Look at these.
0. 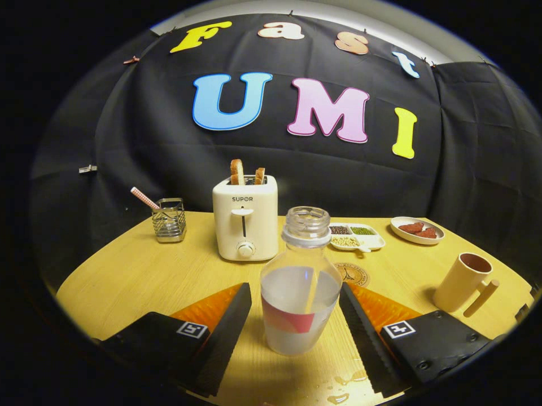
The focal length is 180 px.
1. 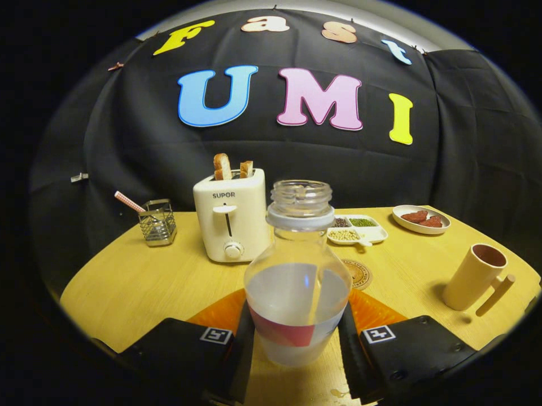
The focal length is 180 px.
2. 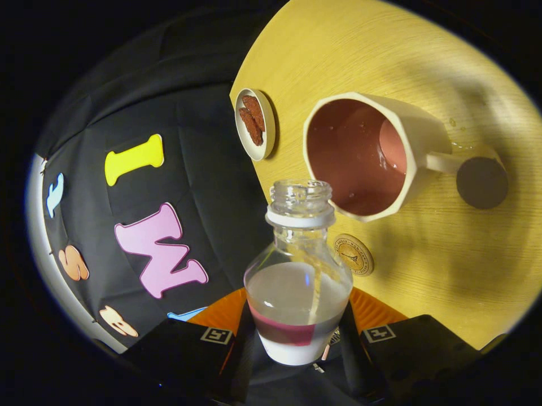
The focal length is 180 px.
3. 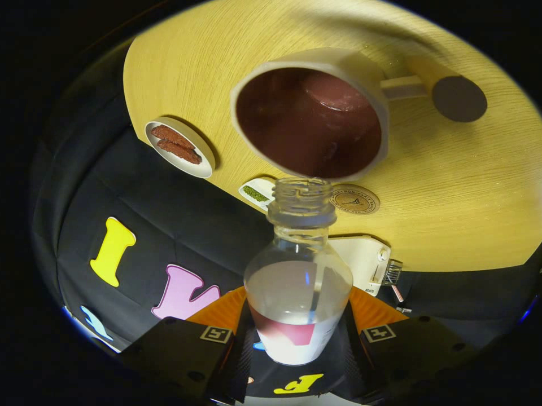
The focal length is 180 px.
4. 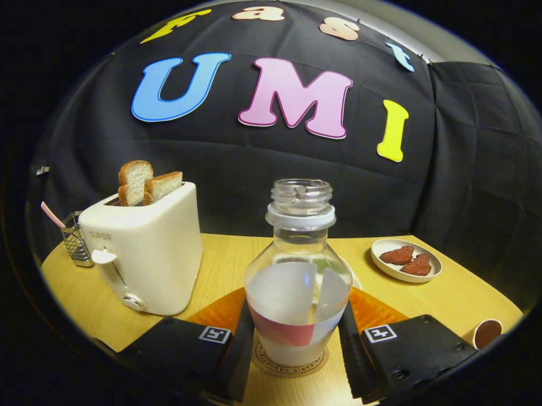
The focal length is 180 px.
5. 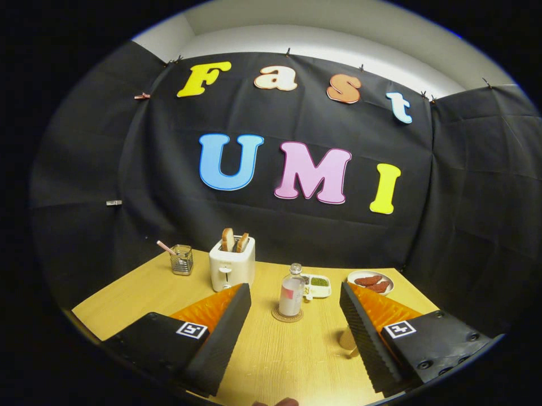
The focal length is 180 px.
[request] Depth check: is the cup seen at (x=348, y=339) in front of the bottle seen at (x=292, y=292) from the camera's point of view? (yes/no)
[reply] Yes.
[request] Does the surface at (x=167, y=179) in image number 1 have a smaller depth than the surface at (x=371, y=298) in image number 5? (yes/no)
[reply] No.
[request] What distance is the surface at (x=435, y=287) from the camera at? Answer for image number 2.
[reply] Approximately 157 millimetres.
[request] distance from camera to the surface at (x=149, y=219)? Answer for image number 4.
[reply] Approximately 157 millimetres.
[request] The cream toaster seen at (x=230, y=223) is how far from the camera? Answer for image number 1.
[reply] Approximately 292 millimetres.
